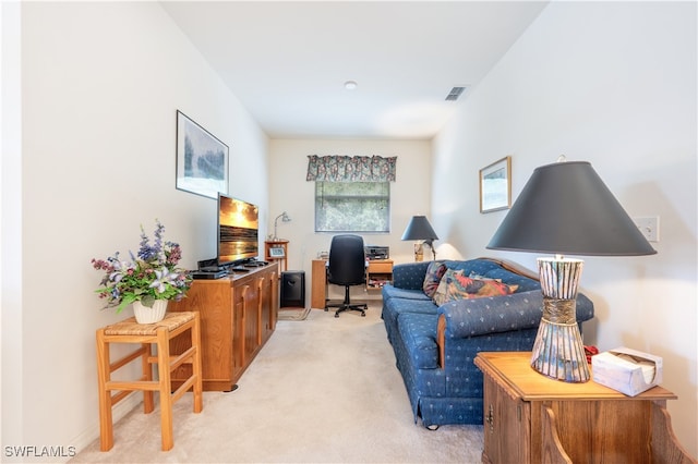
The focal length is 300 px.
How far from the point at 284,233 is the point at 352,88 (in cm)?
248

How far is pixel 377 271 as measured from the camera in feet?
13.6

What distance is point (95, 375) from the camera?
153 centimetres

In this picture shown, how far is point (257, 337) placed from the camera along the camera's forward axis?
258 cm

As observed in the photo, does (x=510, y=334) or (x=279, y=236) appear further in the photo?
(x=279, y=236)

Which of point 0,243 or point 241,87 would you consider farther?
point 241,87

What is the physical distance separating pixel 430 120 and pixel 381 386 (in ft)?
10.6

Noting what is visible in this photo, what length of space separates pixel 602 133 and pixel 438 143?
9.55ft

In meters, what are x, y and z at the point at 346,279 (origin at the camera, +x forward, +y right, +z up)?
(3.81, -0.03, -0.59)

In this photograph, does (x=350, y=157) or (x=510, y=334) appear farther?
(x=350, y=157)

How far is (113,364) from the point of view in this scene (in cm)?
154

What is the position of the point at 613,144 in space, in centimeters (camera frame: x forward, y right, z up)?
(149, 129, 43)

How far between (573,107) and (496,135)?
93 cm

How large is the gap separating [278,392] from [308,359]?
53 centimetres

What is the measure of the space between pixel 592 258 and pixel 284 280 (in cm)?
339

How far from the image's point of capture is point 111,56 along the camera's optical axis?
5.24 ft

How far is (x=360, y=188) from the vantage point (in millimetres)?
4805

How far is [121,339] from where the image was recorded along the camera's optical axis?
1.44 metres

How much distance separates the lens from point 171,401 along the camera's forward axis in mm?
1481

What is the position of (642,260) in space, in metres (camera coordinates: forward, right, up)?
(1.34, 1.30, -0.13)

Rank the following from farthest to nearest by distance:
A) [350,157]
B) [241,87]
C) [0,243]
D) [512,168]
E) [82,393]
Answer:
[350,157], [241,87], [512,168], [82,393], [0,243]

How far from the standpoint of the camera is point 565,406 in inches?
40.1

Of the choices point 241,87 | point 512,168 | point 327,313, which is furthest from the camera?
point 327,313
